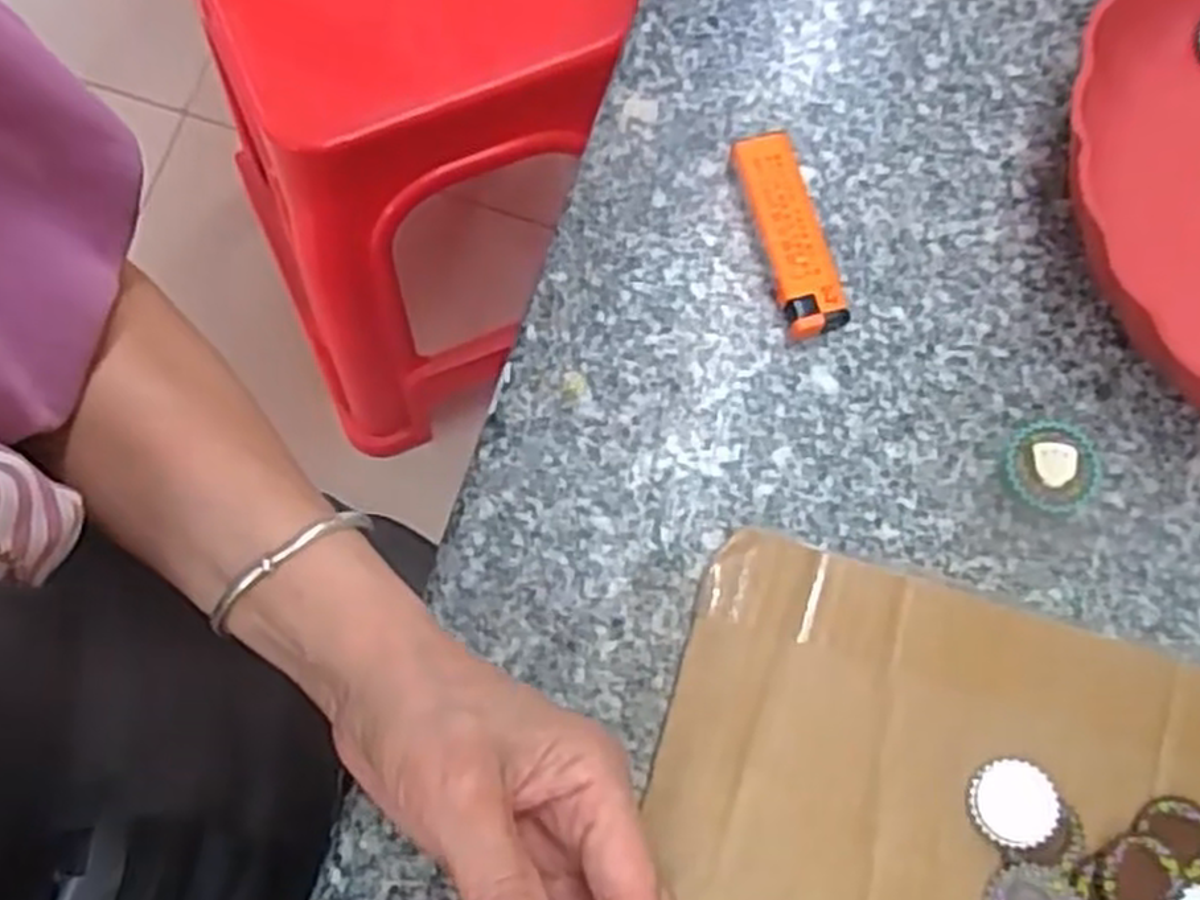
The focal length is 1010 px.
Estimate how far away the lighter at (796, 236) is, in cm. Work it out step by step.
Edge pixels: (753, 135), (821, 334)
Real size ≈ 8.0 cm
Size in pixels = √((821 − 753)² + (334 − 135)²) = 210 px
Depth = focal length × real size / size in pixels = 1010 × 8.0 / 210 = 38.5 cm
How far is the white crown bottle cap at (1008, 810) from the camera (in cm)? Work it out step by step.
Edge pixels: (966, 804), (1061, 804)
Real size ≈ 3.2 cm
Size in pixels = 1061 − 966 = 95 px
Depth = focal length × real size / size in pixels = 1010 × 3.2 / 95 = 34.0 cm
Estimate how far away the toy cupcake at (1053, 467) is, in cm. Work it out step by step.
Edge pixels: (1053, 421), (1054, 514)
Real size ≈ 3.4 cm
Size in pixels = √((1054 − 1053)² + (514 − 421)²) = 93 px
Depth = focal length × real size / size in pixels = 1010 × 3.4 / 93 = 36.9 cm
